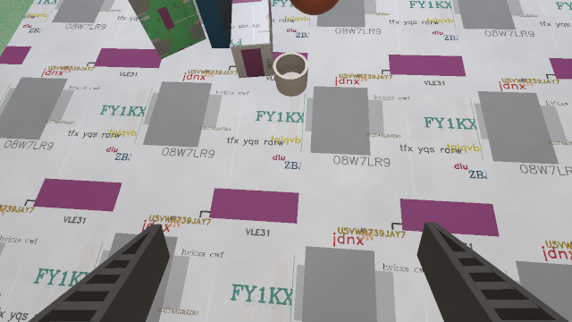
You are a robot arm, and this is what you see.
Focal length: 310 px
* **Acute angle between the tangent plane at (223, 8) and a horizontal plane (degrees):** 90 deg
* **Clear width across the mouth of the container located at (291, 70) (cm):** 3.0 centimeters
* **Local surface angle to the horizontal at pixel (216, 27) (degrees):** 90 deg
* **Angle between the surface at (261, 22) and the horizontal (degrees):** 0 deg
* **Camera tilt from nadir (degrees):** 26 deg
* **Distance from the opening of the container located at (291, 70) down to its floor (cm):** 2.6 centimeters
